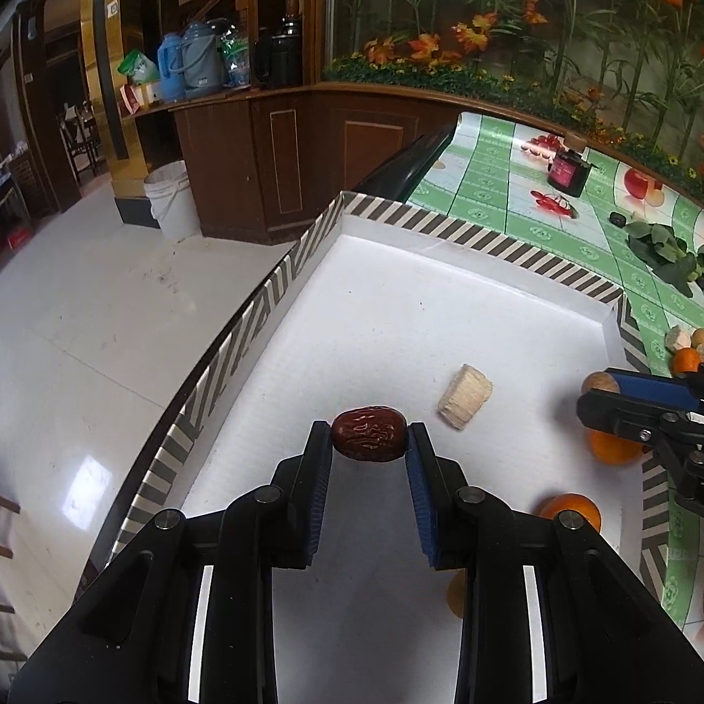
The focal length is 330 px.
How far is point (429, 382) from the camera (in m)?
0.172
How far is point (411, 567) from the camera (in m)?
0.117
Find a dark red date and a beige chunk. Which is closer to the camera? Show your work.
Dark red date: pixel (369, 432), depth ≈ 11.2 cm
Beige chunk: pixel (465, 397), depth ≈ 14.2 cm
Depths: 11.2 < 14.2
Answer: dark red date
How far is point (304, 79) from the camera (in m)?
0.929
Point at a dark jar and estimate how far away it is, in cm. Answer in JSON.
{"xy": [566, 171], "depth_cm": 35.3}
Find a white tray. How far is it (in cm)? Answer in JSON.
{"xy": [404, 302], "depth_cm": 20.3}
